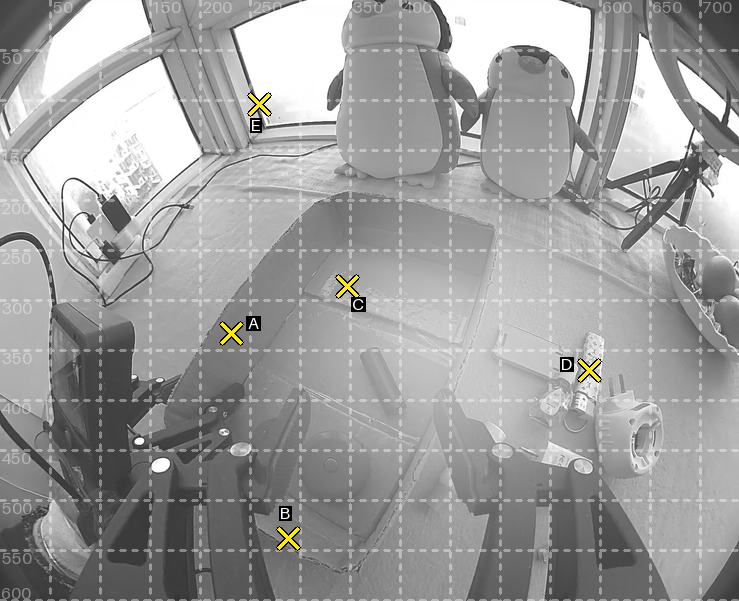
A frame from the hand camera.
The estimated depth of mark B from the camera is 4.7 inches.
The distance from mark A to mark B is 6.1 inches.
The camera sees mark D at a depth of 7.3 inches.
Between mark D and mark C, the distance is 9.2 inches.
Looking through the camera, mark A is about 8.2 inches away.
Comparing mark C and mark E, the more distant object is mark E.
